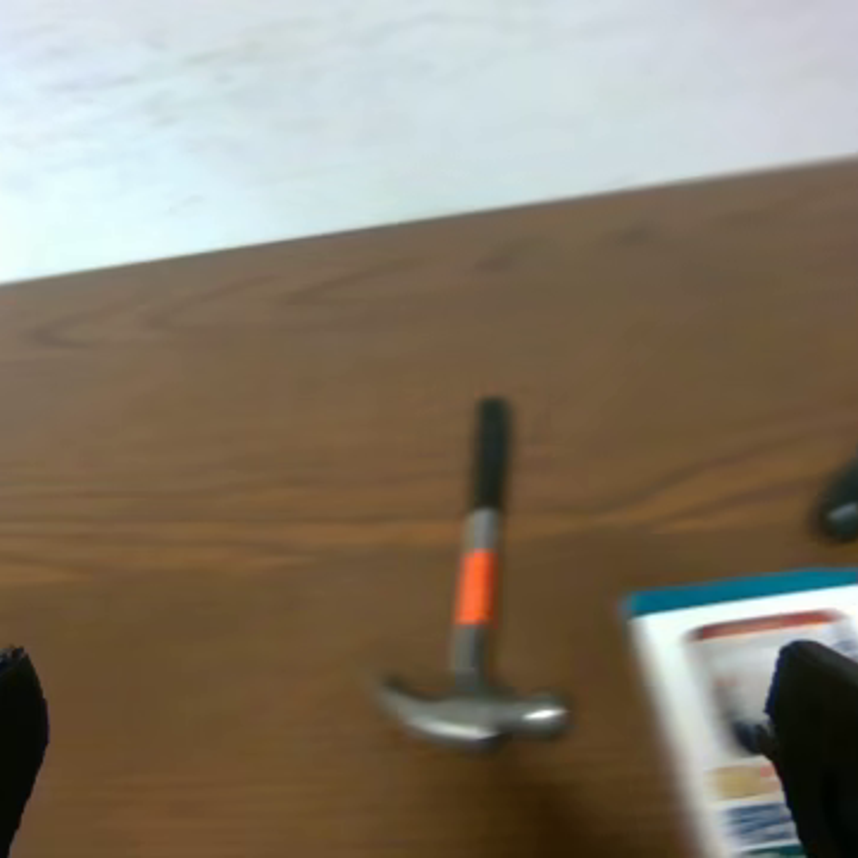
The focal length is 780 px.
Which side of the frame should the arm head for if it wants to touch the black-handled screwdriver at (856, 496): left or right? right
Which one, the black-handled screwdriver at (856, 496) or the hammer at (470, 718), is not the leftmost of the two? the black-handled screwdriver
